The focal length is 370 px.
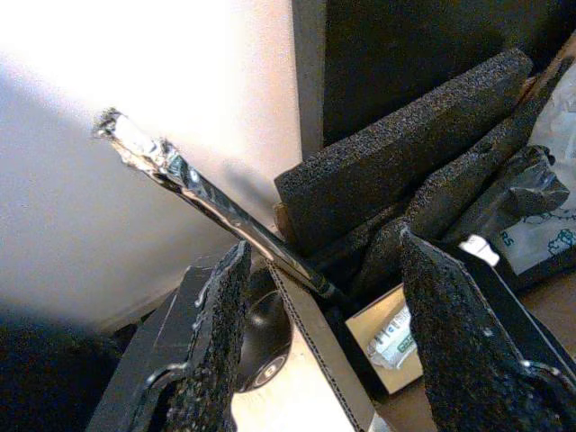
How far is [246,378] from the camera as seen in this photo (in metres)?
0.60

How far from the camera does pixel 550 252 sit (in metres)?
0.43

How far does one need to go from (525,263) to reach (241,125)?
0.38 m

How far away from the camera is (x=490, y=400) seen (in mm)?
64

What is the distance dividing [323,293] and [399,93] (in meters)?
0.20

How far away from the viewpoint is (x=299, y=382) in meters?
0.67

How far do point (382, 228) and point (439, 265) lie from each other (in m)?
0.25

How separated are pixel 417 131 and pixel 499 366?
244 mm

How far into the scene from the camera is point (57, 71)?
28.0cm

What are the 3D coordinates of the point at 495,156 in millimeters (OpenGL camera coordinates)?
(183, 53, -327)

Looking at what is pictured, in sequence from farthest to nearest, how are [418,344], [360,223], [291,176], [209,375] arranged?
[360,223] → [291,176] → [418,344] → [209,375]

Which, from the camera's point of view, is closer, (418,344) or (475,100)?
(418,344)

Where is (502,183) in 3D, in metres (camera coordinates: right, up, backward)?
(0.197, 0.030, -0.339)

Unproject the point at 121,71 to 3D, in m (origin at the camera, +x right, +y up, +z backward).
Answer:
(-0.142, 0.120, -0.305)

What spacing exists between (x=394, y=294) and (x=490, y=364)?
297 mm

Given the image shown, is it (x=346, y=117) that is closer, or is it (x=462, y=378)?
(x=462, y=378)

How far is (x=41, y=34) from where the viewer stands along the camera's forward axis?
255 millimetres

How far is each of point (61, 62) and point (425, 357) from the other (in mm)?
315

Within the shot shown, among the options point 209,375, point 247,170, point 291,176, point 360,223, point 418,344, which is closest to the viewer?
point 209,375

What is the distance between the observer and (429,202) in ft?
0.99

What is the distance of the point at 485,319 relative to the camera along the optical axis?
0.224 feet

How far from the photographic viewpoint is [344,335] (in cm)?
36.5
